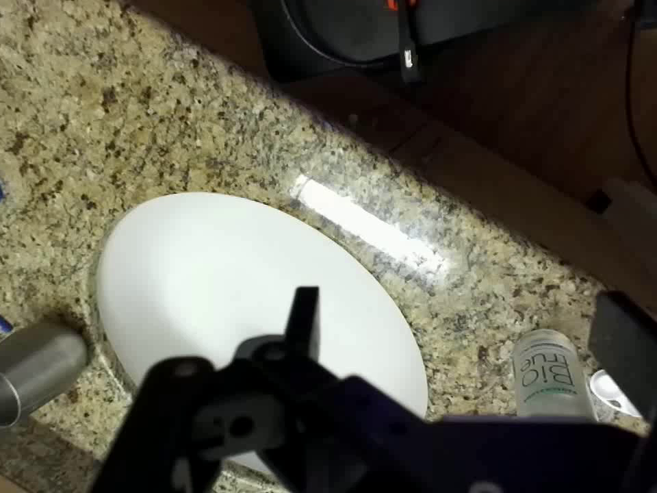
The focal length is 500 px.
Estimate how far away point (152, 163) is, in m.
0.52
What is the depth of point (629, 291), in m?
0.47
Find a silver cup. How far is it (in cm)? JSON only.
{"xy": [27, 368], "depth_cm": 52.8}
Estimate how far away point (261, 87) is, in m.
0.46
